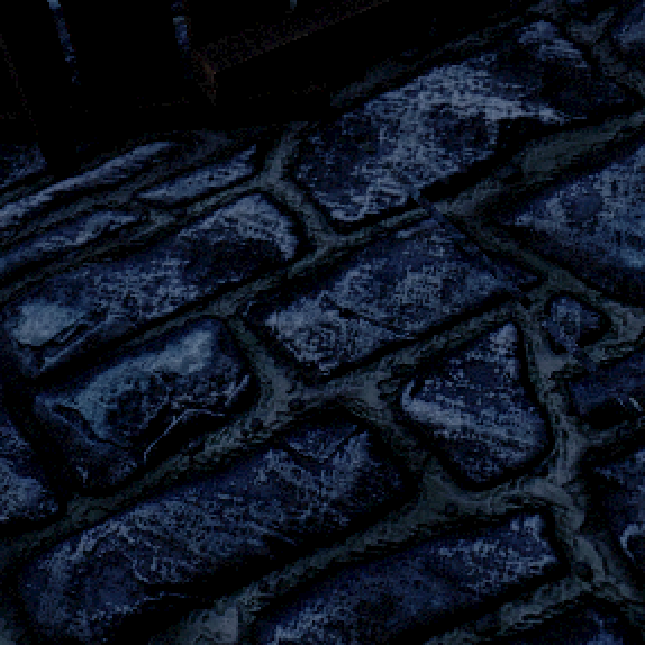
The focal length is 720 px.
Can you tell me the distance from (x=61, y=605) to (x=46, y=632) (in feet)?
0.23

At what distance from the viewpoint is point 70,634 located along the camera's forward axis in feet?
4.78

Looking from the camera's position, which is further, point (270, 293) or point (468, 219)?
point (468, 219)

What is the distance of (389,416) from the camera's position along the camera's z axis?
1.84 meters

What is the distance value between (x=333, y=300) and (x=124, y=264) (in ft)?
2.16

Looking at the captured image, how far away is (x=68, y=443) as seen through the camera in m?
1.79

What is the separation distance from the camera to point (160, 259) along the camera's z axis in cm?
222

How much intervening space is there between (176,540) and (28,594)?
37cm

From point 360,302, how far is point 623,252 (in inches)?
28.1

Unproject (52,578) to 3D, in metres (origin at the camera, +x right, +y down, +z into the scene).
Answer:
(-0.63, 0.60, 1.54)

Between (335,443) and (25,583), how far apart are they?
2.71 feet

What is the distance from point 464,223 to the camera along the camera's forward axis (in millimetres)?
2287

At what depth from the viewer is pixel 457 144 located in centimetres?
252

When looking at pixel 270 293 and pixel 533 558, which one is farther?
pixel 270 293

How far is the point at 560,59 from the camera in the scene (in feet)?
9.14

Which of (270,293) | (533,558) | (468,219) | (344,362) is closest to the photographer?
(533,558)

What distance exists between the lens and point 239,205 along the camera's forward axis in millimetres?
2372

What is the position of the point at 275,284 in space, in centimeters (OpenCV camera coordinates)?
(-15, -10, 215)

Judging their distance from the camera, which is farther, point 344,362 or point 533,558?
point 344,362

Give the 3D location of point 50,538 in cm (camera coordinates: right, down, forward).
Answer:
(-66, 52, 161)

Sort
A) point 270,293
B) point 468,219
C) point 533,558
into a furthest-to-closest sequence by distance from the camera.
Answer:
point 468,219
point 270,293
point 533,558

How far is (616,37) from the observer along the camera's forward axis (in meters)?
2.78

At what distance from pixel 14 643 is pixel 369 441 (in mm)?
969
